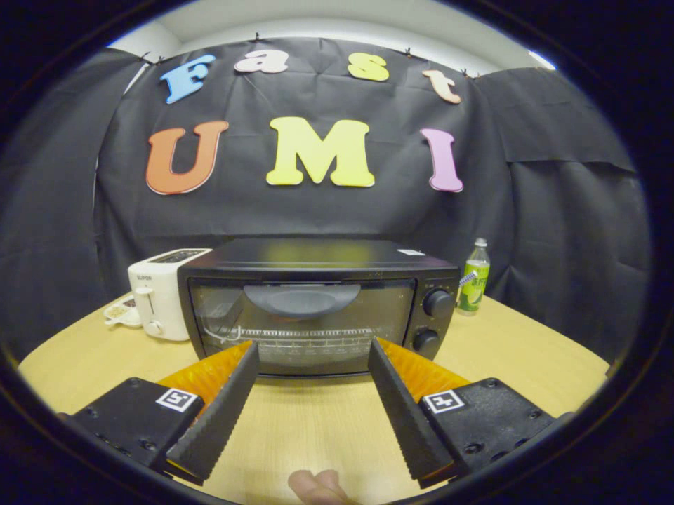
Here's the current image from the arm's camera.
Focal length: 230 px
> Please estimate how far the spot at pixel column 359, row 233 lies from the green-labelled plastic bottle at column 475, row 291. I need it in cm.
40.2
> Tell me the distance from the viewpoint to the green-labelled plastic bottle at column 475, row 291. I need it in cm.
44.3
> Which sits closer to the camera, the spot at pixel column 359, row 233 or the white pop-up toaster at column 161, row 292, in this frame?
white pop-up toaster at column 161, row 292
> Compare the depth of the spot at pixel column 505, row 287 and the spot at pixel column 221, row 196. Which is farther?
spot at pixel column 505, row 287
> How far is the spot at pixel column 162, row 244 from me, looking through this camera? I need it in cm.
57.4
> What distance is the spot at pixel column 302, row 91 from the camera at? I need it in cm.
66.0
> the depth at the spot at pixel column 236, row 131? I need it in cm.
61.5
